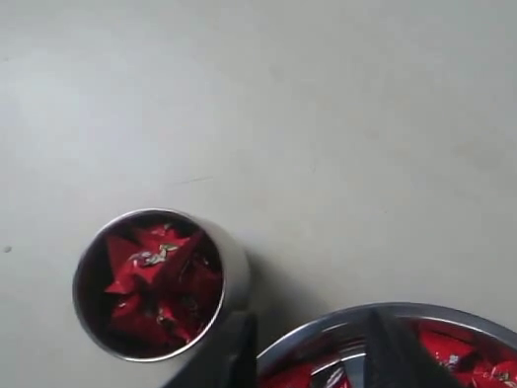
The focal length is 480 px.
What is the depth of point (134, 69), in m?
0.31
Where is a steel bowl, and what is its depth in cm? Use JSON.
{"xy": [328, 341], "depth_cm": 25.6}
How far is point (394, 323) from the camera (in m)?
0.11
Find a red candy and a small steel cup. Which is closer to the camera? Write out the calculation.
Red candy: at (446, 349), depth: about 25.9 cm
Small steel cup: at (93, 275), depth: about 21.4 cm
Compare the depths: 21.4 < 25.9
Answer: small steel cup
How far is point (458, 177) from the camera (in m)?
0.29
